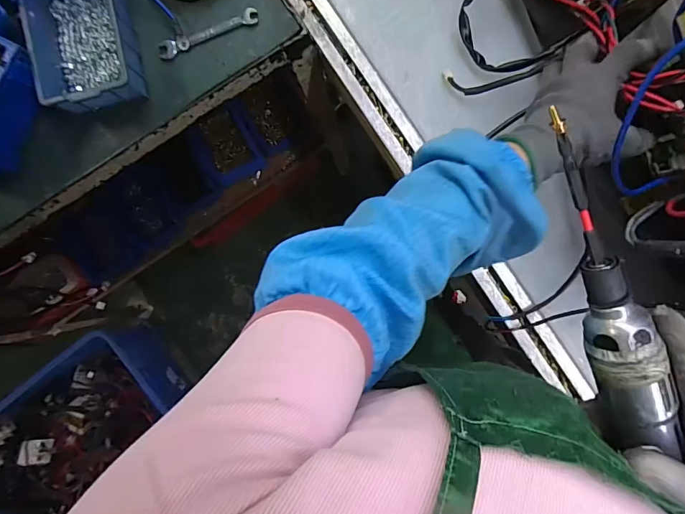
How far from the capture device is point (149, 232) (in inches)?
36.30

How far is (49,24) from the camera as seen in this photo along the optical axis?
488 millimetres

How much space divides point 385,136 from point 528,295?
0.819 ft

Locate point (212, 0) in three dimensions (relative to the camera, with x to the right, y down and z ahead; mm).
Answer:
(-154, -307, 493)

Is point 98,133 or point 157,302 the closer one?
point 98,133

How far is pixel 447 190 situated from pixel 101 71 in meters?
0.440

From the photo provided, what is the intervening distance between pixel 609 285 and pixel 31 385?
134.3cm

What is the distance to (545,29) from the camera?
45.6cm

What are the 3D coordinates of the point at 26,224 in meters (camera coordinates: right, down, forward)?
(-0.386, -0.041, 0.531)

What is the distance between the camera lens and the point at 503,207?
31.0 cm

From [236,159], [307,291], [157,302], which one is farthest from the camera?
[157,302]

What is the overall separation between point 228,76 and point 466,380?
430 millimetres

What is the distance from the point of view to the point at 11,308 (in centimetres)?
80.1

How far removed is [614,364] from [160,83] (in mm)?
526

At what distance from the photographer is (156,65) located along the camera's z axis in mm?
498

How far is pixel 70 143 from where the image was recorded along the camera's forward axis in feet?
1.645

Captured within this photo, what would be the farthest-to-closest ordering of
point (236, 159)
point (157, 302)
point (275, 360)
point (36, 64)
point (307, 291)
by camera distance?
1. point (157, 302)
2. point (236, 159)
3. point (36, 64)
4. point (307, 291)
5. point (275, 360)

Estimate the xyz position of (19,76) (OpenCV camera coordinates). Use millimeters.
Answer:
(-345, -195, 456)

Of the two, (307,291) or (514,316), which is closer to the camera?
(307,291)

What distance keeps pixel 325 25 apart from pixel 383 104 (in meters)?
0.122

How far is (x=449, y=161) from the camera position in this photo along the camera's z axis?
31.9 centimetres

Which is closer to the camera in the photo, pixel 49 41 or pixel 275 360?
pixel 275 360

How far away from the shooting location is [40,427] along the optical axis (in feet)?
3.822
